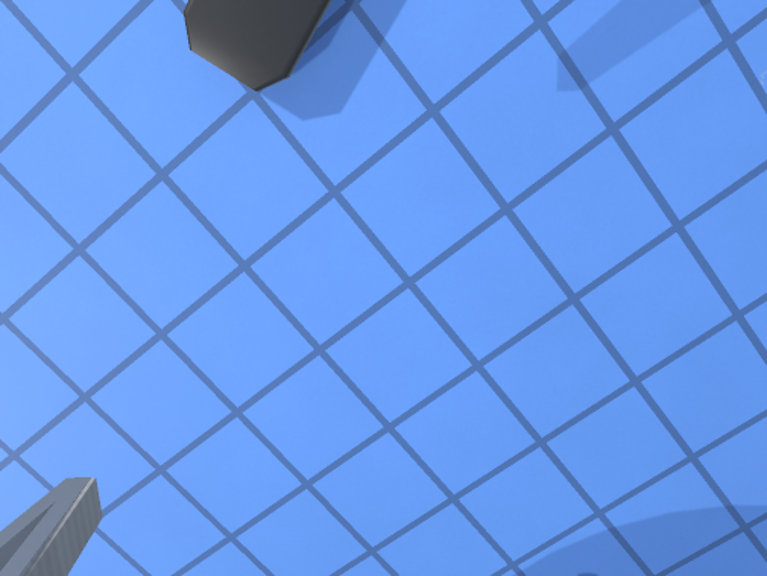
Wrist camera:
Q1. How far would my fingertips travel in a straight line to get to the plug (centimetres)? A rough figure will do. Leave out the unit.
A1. 10

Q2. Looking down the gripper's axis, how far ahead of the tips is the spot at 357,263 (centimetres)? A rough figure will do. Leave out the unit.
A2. 7

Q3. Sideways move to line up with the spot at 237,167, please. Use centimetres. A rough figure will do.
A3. 4 left

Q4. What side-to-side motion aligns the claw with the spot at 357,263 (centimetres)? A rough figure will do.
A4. 1 left

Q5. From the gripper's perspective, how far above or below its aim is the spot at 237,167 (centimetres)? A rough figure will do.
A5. 4 up

